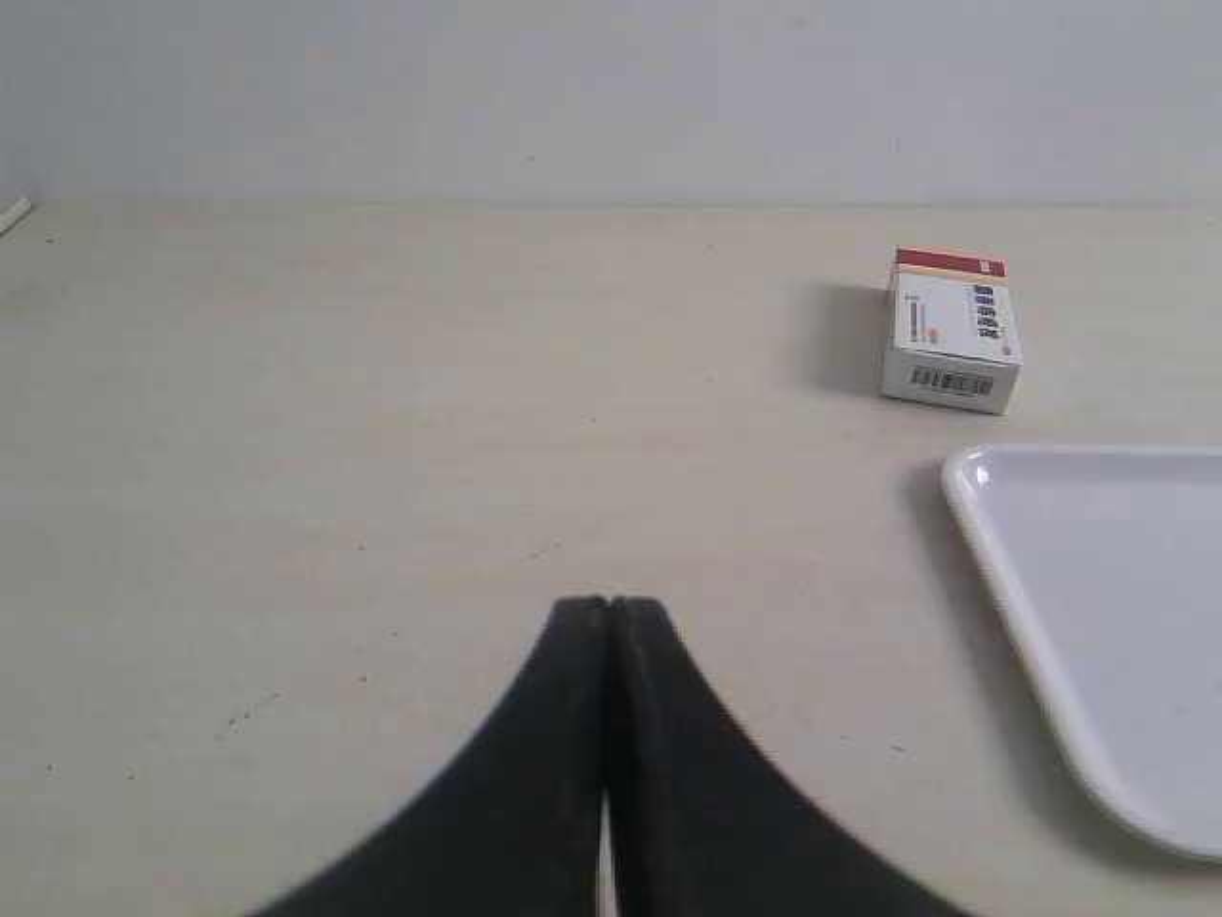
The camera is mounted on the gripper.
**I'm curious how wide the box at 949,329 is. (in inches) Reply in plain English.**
2.4 inches or so.

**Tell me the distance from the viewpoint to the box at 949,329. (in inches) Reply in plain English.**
Depth: 18.5 inches.

